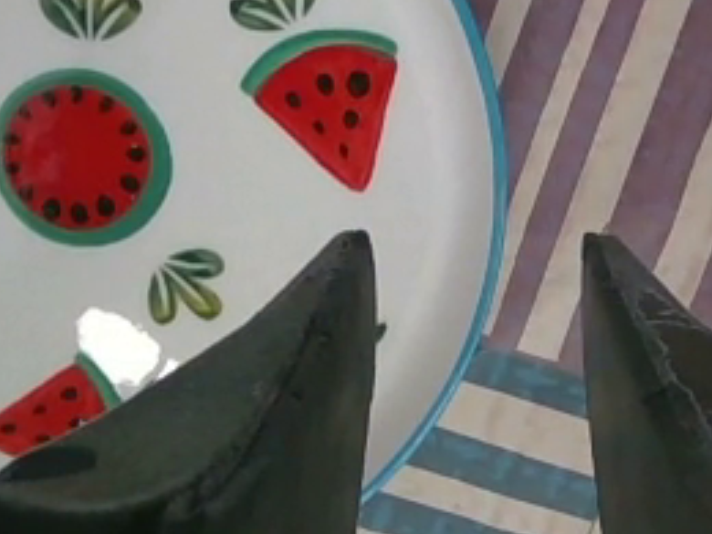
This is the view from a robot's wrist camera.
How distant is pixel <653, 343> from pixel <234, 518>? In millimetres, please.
48
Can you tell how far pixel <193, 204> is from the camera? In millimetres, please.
256
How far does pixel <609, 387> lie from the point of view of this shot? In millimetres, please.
113
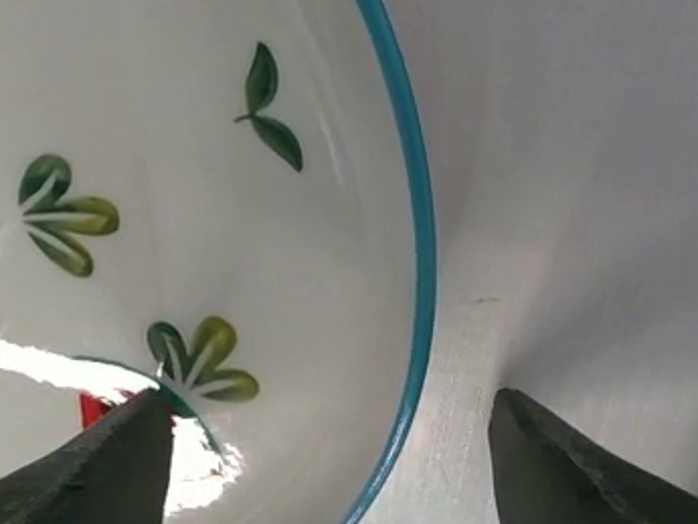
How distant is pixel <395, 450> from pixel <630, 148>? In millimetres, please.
71
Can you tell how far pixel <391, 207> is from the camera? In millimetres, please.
133
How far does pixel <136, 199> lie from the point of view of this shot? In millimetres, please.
134
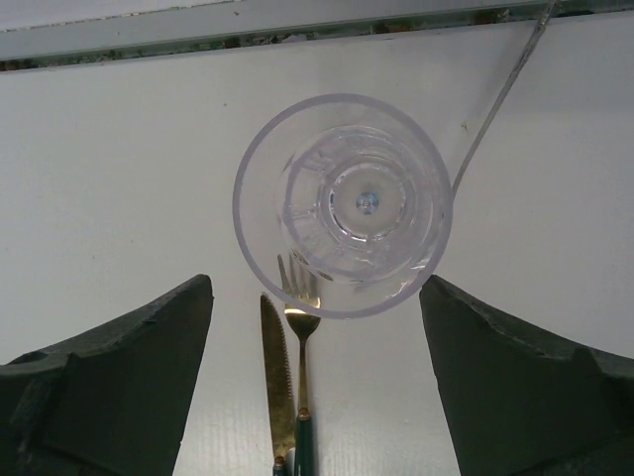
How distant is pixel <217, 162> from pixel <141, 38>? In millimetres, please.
107
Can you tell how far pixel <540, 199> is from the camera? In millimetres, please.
212
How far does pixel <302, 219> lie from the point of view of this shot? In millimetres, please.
244
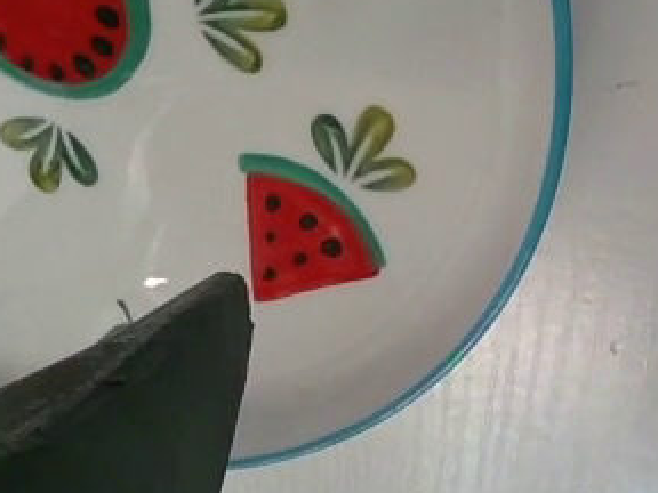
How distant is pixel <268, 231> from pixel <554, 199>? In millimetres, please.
62
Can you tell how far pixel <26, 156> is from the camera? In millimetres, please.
206
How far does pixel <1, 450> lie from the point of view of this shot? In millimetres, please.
84
